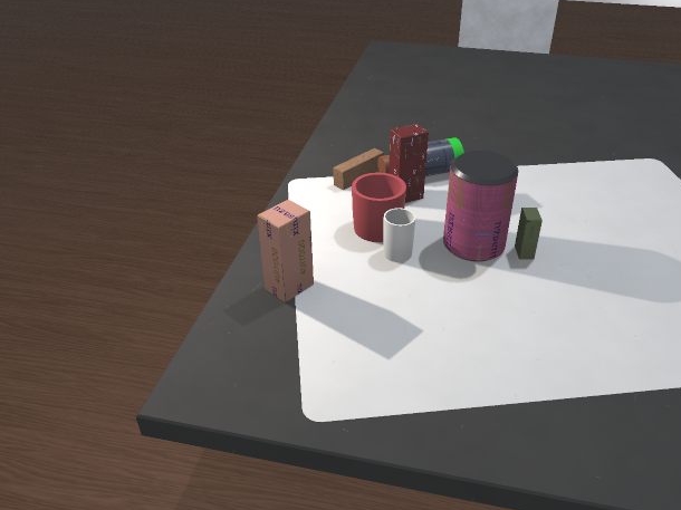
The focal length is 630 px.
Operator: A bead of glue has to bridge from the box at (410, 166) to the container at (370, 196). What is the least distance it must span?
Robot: 0.027m
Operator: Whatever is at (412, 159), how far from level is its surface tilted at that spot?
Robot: 90°
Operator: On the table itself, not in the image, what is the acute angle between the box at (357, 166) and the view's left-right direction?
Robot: 44°
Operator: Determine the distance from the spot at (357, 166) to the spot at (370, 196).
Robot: 0.086m
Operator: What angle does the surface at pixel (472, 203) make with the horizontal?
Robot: 90°
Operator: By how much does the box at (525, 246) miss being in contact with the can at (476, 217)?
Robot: 0.011m
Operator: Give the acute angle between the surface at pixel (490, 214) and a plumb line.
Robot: 0°
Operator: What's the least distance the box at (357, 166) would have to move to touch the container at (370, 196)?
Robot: 0.069m
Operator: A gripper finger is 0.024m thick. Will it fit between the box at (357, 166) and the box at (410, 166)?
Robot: yes
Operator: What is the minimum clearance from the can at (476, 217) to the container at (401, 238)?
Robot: 0.039m
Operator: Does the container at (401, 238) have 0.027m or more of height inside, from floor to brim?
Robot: yes
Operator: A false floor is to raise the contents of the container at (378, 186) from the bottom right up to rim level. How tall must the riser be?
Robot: 0.058m
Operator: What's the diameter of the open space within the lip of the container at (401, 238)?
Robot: 0.033m
